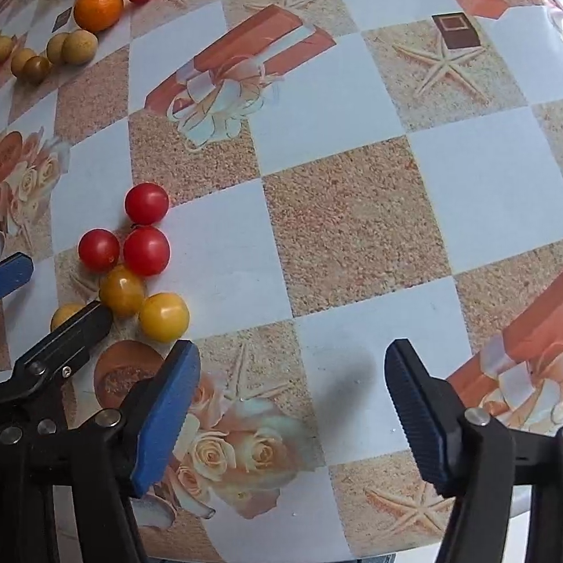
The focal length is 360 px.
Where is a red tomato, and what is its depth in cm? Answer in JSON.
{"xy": [146, 251], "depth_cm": 14.2}
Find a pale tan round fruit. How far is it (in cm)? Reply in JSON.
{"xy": [79, 47], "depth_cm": 17.2}
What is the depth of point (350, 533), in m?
0.118
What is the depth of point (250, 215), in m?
0.151
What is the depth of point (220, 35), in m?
0.168
